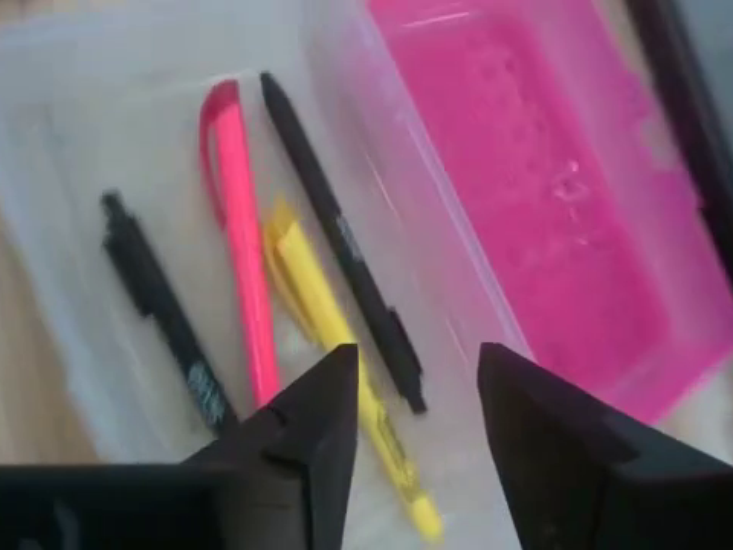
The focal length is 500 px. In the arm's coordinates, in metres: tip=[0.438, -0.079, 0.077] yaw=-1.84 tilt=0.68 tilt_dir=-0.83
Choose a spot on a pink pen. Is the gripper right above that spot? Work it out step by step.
Pink pen: at (238, 228)
Spot straight below the gripper: (310, 371)
Offset right in the picture ≈ -0.031 m
Offset up in the picture ≈ 0.048 m
Picture right, in the arm's axes = (cos(yaw), sin(yaw)) = (cos(-1.84), sin(-1.84)) = (-0.266, -0.964)
Picture up, in the arm's axes = (-sin(yaw), cos(yaw)) = (0.964, -0.266)
Move = offset right · picture right + offset up · picture up = -0.031 · (-0.266, -0.964) + 0.048 · (0.964, -0.266) = (0.055, 0.017) m
Target = tip + move = (0.438, -0.079) + (0.055, 0.017) = (0.493, -0.062) m
Distance to move = √(0.055² + 0.017²) = 0.058 m
Lined up (within 0.02 m)? 0.058 ≥ 0.02, so no
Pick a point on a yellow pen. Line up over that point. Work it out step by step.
Yellow pen: at (326, 329)
Spot straight below the gripper: (310, 371)
Offset right in the picture ≈ 0.001 m
Offset up in the picture ≈ 0.015 m
Picture right, in the arm's axes = (cos(yaw), sin(yaw)) = (cos(-1.84), sin(-1.84)) = (-0.266, -0.964)
Picture up, in the arm's axes = (-sin(yaw), cos(yaw)) = (0.964, -0.266)
Move = offset right · picture right + offset up · picture up = 0.001 · (-0.266, -0.964) + 0.015 · (0.964, -0.266) = (0.014, -0.005) m
Target = tip + move = (0.438, -0.079) + (0.014, -0.005) = (0.452, -0.084) m
Distance to move = √(0.014² + (-0.005)²) = 0.015 m
Already lined up (within 0.02 m)? 0.015 < 0.02, so yes
